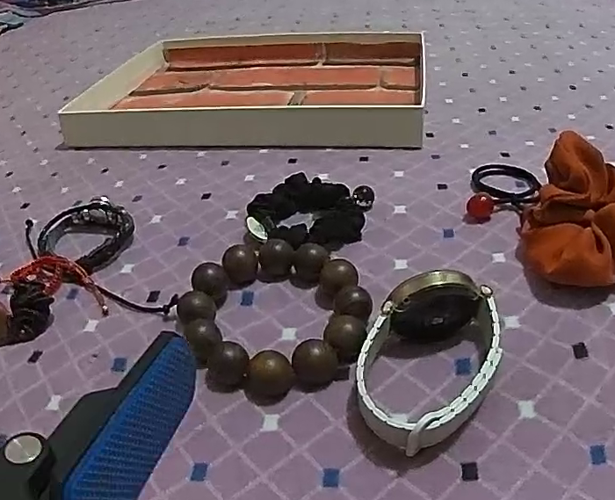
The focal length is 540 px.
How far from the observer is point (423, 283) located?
0.755 ft

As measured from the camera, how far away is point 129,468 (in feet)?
0.291

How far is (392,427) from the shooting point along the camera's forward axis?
0.651 ft

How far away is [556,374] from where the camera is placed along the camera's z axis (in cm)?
21.8

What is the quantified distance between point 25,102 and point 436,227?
0.578 m

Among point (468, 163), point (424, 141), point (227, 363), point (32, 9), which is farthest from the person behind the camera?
point (32, 9)

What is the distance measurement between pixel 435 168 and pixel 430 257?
10.8 cm

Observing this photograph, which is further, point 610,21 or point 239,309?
point 610,21

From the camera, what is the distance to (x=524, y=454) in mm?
196

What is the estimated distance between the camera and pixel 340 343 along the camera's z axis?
0.790 ft

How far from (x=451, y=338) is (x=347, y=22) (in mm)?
651

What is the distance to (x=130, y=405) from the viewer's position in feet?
0.302

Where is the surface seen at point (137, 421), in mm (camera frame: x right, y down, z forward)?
(-32, 32, 94)

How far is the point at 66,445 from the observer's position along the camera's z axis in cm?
7.9

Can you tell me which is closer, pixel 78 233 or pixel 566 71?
pixel 78 233

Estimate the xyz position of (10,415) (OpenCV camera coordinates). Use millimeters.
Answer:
(-152, 85, 236)

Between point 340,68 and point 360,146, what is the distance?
206 millimetres
